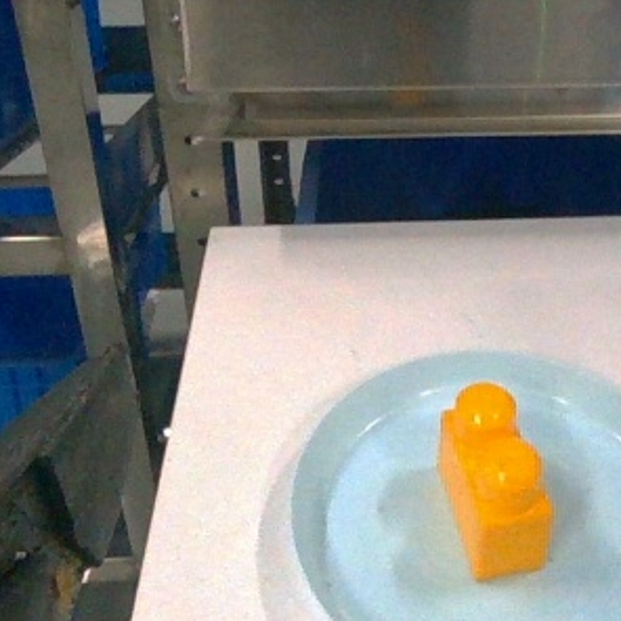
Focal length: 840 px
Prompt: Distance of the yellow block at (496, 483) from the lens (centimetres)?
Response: Looks like 32.7 cm.

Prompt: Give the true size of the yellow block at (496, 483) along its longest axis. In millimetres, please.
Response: About 79 mm, I think.

